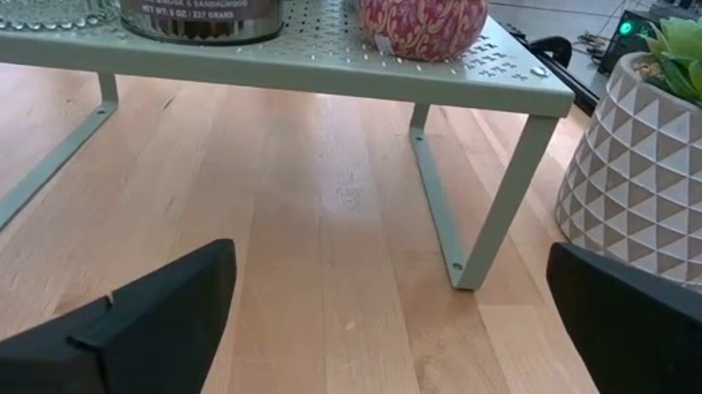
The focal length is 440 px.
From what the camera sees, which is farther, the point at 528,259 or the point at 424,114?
the point at 424,114

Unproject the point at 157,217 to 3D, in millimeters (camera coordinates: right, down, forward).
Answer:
(-128, 14, 292)

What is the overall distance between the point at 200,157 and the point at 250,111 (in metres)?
0.093

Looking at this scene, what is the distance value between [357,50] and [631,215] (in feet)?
0.671

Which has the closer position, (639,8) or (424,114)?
(424,114)

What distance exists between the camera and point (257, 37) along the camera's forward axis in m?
0.195

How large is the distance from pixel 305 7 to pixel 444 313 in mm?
197

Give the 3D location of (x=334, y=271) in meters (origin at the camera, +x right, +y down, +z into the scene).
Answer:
(-0.010, 0.046, 0.272)

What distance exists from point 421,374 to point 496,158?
0.251 meters

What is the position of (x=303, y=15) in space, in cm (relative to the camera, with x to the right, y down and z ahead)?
(-2.6, -10.1, 24.1)

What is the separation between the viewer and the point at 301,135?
40.5 centimetres

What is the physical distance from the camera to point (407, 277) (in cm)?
27.7

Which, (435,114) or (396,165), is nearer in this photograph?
(396,165)

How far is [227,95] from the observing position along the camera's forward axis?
1.491 ft

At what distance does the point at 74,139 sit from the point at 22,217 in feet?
0.314

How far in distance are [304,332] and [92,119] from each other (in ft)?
0.936

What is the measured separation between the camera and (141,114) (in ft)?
1.313

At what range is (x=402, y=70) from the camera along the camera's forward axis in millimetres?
189

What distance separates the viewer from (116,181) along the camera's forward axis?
31.7cm

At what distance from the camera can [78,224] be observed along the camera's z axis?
277 mm

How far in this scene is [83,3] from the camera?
202 millimetres

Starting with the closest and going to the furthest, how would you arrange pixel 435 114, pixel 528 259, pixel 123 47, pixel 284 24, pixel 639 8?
pixel 123 47 → pixel 284 24 → pixel 528 259 → pixel 435 114 → pixel 639 8

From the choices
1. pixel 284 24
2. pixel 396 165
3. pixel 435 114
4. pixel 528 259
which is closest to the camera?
pixel 284 24
